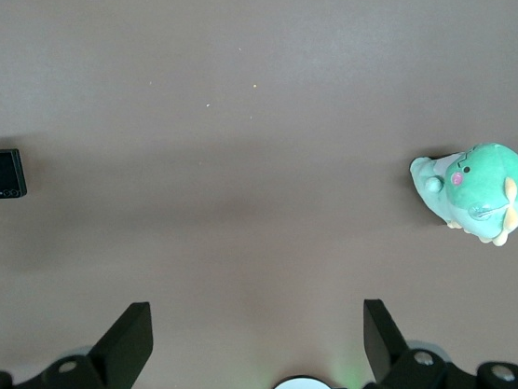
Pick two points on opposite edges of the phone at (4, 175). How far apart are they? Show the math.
Physical size ~ 8.8 cm
Edges: (4, 149), (4, 199)
Size in the image = 199 - 149 = 50 px
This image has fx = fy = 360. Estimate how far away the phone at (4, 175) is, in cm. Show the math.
Distance from the camera = focal length * physical size / size in the image = 360 * 8.8 / 50 = 63.4 cm
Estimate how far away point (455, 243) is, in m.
0.64
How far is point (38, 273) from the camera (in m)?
0.67
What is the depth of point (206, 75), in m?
0.57
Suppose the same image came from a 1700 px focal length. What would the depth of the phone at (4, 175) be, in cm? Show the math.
Distance from the camera = focal length * physical size / size in the image = 1700 * 8.8 / 50 = 299.2 cm
